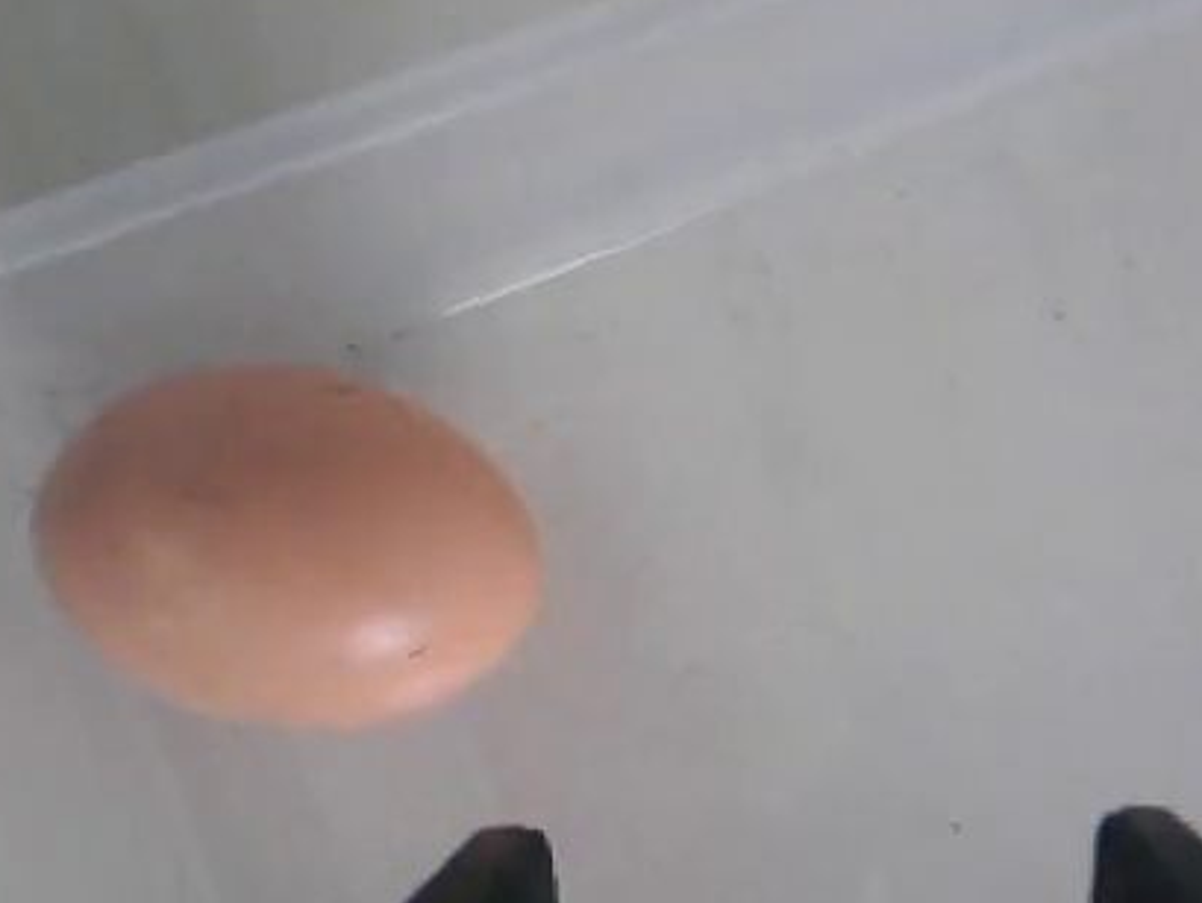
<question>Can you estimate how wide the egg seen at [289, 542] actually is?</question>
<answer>5.6cm</answer>
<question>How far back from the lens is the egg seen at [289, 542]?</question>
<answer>15.7cm</answer>
